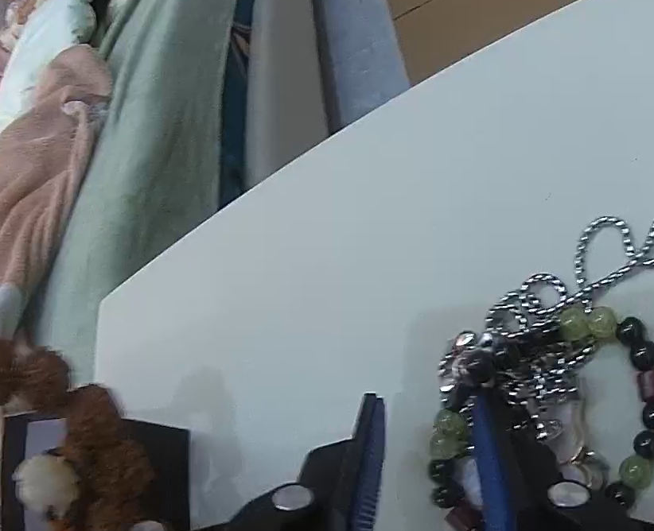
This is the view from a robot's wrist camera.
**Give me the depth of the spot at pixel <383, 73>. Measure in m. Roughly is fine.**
Roughly 0.94 metres.

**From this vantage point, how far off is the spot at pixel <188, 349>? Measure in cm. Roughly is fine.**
It's 23 centimetres away.

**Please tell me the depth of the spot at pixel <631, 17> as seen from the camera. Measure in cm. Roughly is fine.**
About 14 centimetres from the camera.

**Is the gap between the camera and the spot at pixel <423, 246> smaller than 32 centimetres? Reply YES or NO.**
YES

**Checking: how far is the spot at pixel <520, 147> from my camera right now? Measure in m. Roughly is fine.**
That's 0.15 metres.

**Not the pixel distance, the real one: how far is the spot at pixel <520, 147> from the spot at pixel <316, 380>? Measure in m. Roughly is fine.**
Around 0.11 metres.

